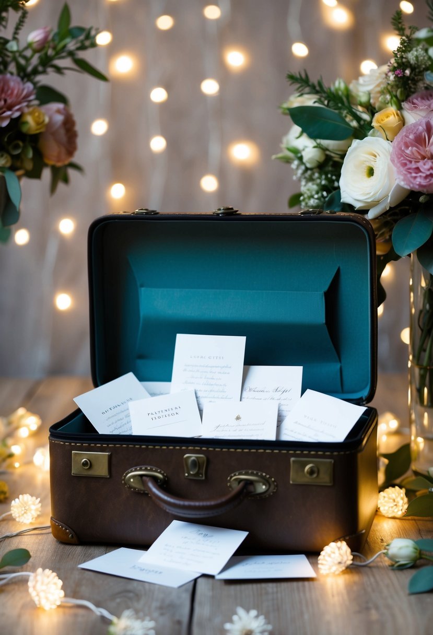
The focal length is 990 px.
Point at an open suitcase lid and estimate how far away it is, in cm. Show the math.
Position in the image: (235, 294)
Edge pixels: (91, 284), (375, 304)
Size in the image = √((375 - 91)² + (304 - 284)²) = 285 px
Actual size ≈ 37.4 cm
Depth = focal length × actual size / size in the image = 990 × 37.4 / 285 = 129.9 cm
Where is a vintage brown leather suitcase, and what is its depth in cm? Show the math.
Position in the image: (278, 322)
Edge pixels: (149, 543), (278, 216)
Size in the image = √((278 - 149)² + (543 - 216)²) = 352 px
Actual size ≈ 44.9 cm
Depth = focal length × actual size / size in the image = 990 × 44.9 / 352 = 126.3 cm
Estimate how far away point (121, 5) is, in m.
1.654
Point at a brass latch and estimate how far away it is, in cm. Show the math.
Position in the image: (312, 471)
Edge pixels: (290, 471), (332, 472)
Size in the image = √((332 - 290)² + (472 - 471)²) = 42 px
Actual size ≈ 4.7 cm
Depth = focal length × actual size / size in the image = 990 × 4.7 / 42 = 110.8 cm
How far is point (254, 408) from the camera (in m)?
1.192
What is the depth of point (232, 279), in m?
1.309
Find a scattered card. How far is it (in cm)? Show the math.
Position in the image: (138, 569)
Edge pixels: (79, 564), (197, 577)
Size in the image = √((197 - 79)² + (577 - 564)²) = 119 px
Actual size ≈ 13.0 cm
Depth = focal length × actual size / size in the image = 990 × 13.0 / 119 = 108.2 cm
